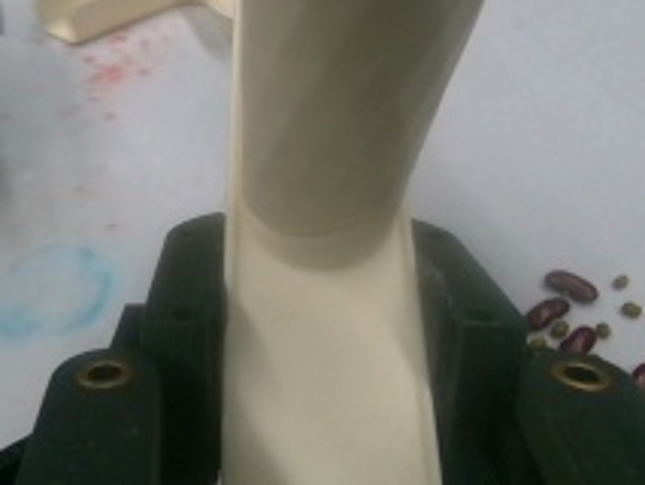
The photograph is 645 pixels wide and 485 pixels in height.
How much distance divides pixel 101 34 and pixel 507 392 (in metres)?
0.329

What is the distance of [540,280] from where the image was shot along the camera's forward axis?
0.776 feet

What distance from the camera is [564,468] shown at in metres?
0.063

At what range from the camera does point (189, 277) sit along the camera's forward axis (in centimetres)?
8.7

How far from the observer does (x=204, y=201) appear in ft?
0.891

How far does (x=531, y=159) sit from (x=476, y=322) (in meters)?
0.205

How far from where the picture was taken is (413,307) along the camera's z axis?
91mm

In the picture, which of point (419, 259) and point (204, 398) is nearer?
point (204, 398)

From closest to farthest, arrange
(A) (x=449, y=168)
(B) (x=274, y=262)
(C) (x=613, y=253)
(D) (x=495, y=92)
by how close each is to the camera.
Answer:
1. (B) (x=274, y=262)
2. (C) (x=613, y=253)
3. (A) (x=449, y=168)
4. (D) (x=495, y=92)

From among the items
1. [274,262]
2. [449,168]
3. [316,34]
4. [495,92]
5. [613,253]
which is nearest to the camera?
[316,34]

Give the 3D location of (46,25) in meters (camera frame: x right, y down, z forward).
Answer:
(-0.149, -0.117, 0.344)

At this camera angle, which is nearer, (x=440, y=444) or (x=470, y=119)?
(x=440, y=444)

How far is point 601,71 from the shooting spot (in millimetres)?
296

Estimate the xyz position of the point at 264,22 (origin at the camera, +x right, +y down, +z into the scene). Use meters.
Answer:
(-0.007, -0.025, 0.076)

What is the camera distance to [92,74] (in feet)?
1.080

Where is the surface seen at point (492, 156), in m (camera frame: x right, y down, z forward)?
(0.067, -0.034, 0.273)

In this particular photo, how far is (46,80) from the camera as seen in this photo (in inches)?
13.04

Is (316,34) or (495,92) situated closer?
(316,34)

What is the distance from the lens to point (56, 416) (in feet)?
0.206

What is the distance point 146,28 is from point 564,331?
0.844ft

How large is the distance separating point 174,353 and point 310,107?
0.111 feet

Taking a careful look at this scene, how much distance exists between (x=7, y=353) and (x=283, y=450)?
7.68 inches

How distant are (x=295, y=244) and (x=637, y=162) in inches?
8.27
